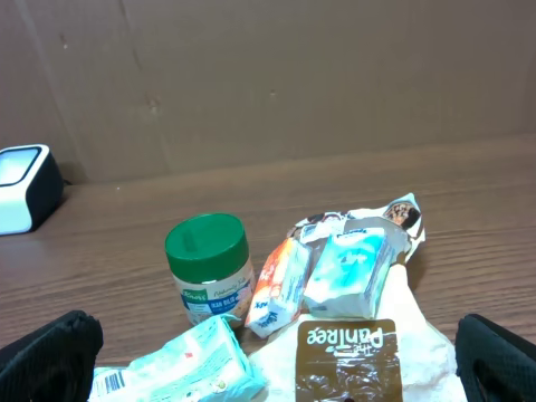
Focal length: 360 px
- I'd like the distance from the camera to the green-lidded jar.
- Relative to the camera, the green-lidded jar sits at a depth of 11.3in.
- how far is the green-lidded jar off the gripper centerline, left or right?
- Relative to the jaws, the side-to-side position of the green-lidded jar is 2.5in to the left.
